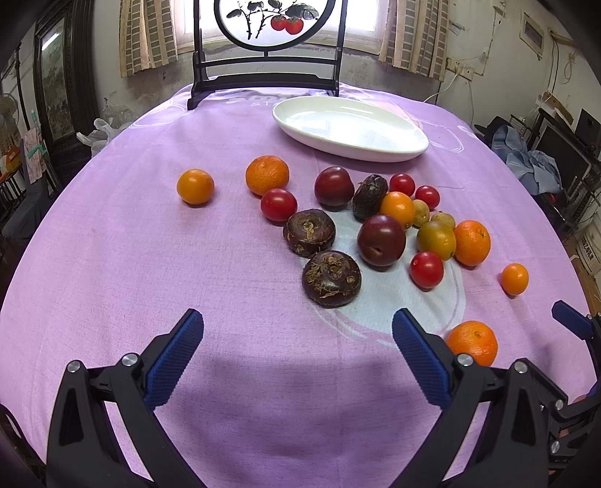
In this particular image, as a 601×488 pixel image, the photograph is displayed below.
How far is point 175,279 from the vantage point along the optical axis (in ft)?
0.536

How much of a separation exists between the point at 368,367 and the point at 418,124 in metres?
0.504

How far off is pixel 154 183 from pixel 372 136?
33.7cm

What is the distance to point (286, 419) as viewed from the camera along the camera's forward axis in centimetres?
10.9

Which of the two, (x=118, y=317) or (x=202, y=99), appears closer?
(x=118, y=317)

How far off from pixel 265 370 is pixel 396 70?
4.264 ft

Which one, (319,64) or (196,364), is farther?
(319,64)

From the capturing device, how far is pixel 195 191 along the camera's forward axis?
0.201 meters

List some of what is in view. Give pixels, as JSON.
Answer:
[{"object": "dark water chestnut", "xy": [331, 278]}]

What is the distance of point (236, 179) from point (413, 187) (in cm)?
20.1

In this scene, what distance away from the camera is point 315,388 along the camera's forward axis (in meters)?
0.122

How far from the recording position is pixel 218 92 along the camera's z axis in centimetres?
50.2

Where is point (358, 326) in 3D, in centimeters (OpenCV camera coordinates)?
(4.2, 5.5, 14.9)

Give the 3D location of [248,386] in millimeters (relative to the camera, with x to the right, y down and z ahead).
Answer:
(-30, 85, 121)

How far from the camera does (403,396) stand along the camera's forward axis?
116 mm

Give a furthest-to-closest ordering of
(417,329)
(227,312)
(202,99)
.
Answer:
1. (202,99)
2. (227,312)
3. (417,329)

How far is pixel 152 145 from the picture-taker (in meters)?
0.296

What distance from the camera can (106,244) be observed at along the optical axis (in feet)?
0.581
